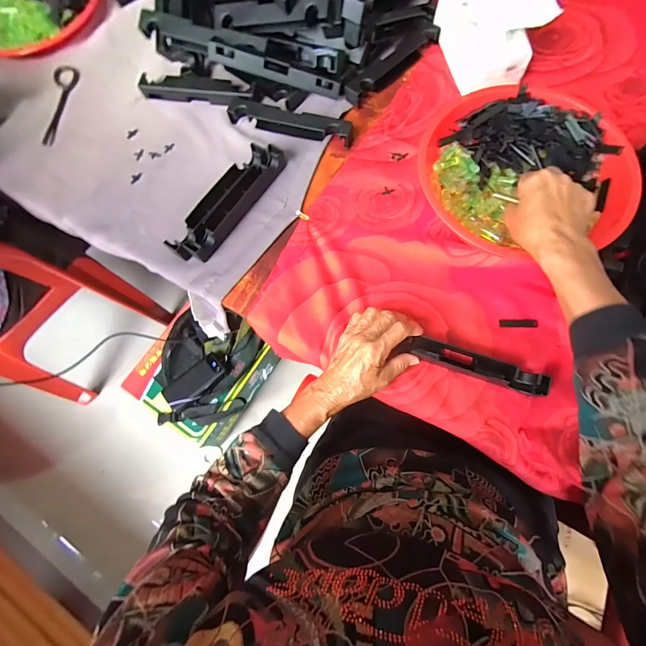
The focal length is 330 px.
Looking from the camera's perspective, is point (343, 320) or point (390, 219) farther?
point (390, 219)

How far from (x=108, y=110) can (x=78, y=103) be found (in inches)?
2.48

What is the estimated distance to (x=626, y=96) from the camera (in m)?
0.509

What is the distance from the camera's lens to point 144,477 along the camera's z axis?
1.196m

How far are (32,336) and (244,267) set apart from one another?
2.125 feet

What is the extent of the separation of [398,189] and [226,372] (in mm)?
613

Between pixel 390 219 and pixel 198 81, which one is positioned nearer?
pixel 390 219

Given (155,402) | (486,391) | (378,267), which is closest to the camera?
(486,391)

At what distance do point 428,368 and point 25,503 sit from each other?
138.3cm

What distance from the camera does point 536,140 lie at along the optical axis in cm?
41.8

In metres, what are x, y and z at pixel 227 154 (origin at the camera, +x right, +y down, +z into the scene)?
(-0.147, -0.262, 0.544)

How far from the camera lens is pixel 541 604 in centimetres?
22.2

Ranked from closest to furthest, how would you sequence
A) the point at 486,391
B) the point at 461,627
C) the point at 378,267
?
the point at 461,627 → the point at 486,391 → the point at 378,267

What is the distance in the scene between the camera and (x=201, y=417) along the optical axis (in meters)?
0.849

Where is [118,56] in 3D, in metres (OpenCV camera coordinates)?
(-0.360, -0.470, 0.634)

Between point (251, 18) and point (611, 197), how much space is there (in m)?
0.571

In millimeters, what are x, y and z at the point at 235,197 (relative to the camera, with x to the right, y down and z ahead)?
(-121, -176, 490)

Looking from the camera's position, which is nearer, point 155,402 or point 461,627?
point 461,627

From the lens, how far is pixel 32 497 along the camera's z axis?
1.105m

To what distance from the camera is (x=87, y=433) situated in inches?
43.90

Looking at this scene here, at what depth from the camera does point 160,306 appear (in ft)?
3.417

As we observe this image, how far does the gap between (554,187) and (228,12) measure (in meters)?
0.552

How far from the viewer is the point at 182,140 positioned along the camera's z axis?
0.566 metres
